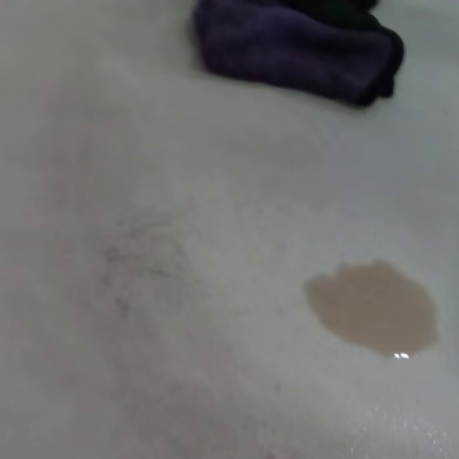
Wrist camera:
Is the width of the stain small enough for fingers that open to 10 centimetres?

Yes.

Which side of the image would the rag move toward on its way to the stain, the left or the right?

right

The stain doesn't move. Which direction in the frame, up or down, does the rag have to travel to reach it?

down

